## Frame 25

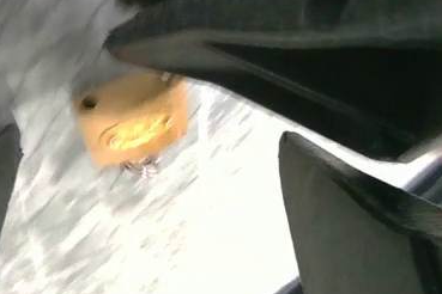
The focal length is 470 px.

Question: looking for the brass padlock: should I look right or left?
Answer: left

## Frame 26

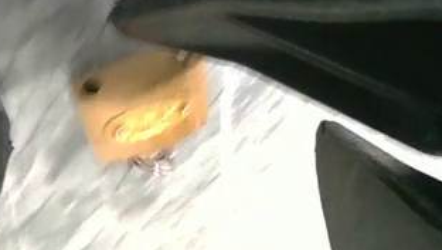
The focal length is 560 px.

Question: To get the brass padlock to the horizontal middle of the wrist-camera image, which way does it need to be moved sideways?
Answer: right

